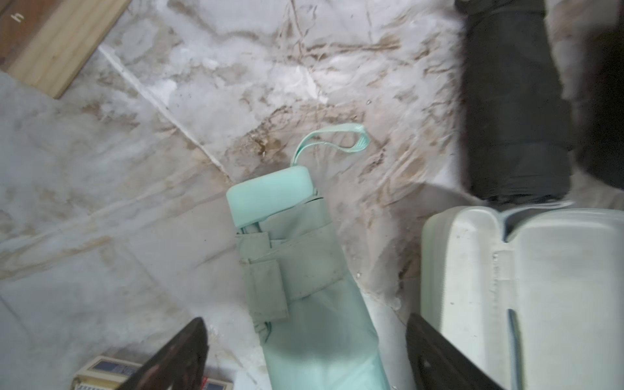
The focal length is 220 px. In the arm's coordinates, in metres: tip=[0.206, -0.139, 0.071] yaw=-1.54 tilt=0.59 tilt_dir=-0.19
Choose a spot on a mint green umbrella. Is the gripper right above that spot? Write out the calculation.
Mint green umbrella: at (304, 270)
Going straight down, the gripper lands at: (302, 308)
Error right in the image ≈ 0.001 m
Error up in the image ≈ 0.019 m
Image right, in the arm's axes = (cos(yaw), sin(yaw)) = (cos(-1.54), sin(-1.54)) = (0.031, -1.000)
Image up, in the arm's axes = (-sin(yaw), cos(yaw)) = (1.000, 0.031)
Move = error right × image right + error up × image up = 0.001 × (0.031, -1.000) + 0.019 × (1.000, 0.031) = (0.019, 0.000) m
Goal = tip + move = (0.206, -0.139) + (0.019, 0.000) = (0.225, -0.139) m
Length of the move = √(0.019² + 0.000²) = 0.019 m
Lined up (within 0.02 m)? 0.019 < 0.02, so yes
